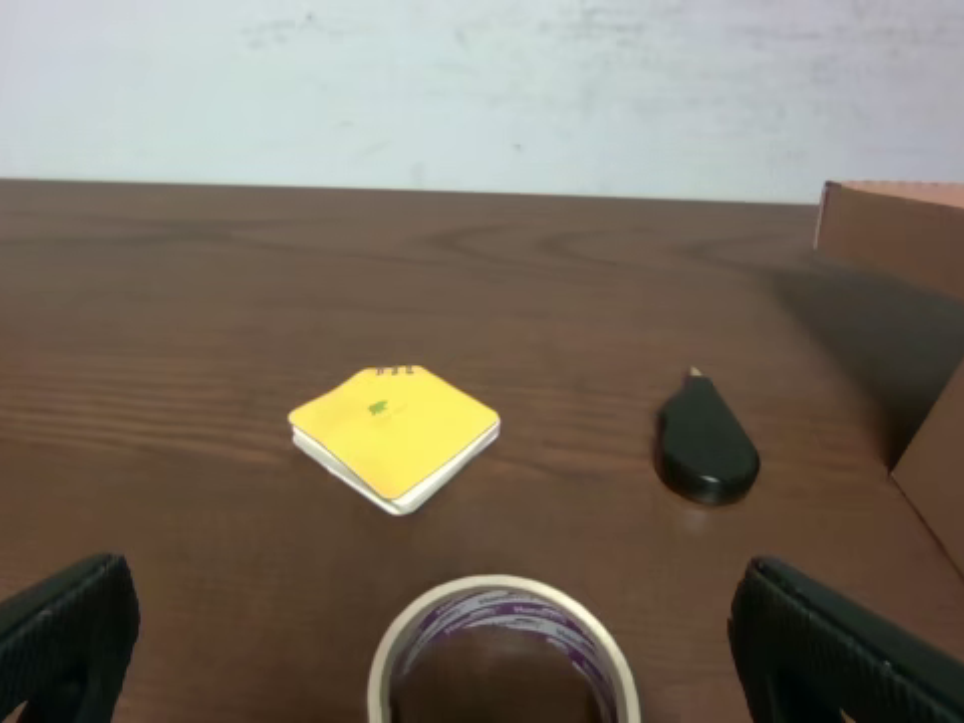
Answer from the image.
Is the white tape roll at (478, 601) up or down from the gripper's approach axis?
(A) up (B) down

B

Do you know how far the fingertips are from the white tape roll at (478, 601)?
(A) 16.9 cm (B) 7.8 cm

A

